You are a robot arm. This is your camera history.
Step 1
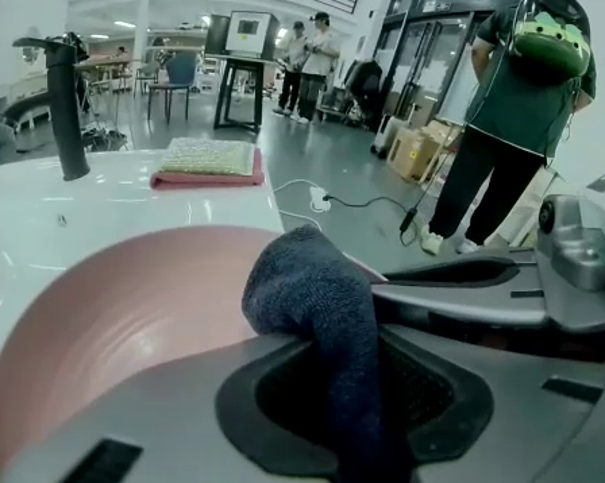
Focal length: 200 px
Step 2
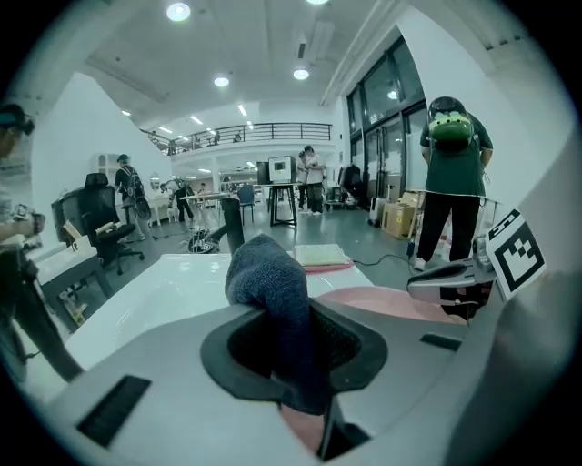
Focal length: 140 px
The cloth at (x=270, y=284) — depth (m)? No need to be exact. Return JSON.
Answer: {"estimate_m": 0.1}
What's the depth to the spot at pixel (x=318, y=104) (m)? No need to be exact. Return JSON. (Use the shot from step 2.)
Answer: {"estimate_m": 4.4}
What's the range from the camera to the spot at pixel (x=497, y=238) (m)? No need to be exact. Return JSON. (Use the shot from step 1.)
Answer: {"estimate_m": 1.3}
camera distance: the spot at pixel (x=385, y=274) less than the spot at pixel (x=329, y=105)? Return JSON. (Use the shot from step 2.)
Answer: {"estimate": true}
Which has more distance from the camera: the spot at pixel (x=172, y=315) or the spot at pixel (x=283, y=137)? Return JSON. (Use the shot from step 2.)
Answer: {"estimate": "spot at pixel (x=283, y=137)"}
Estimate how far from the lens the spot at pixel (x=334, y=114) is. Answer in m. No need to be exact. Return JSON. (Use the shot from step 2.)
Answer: {"estimate_m": 4.4}
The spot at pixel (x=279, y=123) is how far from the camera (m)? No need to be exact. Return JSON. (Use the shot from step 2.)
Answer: {"estimate_m": 4.6}
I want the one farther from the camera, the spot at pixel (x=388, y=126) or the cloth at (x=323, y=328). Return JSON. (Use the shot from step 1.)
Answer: {"estimate": "spot at pixel (x=388, y=126)"}
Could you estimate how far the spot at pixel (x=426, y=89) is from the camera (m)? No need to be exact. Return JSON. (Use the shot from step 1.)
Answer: {"estimate_m": 2.5}
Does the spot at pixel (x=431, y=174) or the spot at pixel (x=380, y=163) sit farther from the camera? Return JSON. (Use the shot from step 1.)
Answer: {"estimate": "spot at pixel (x=380, y=163)"}
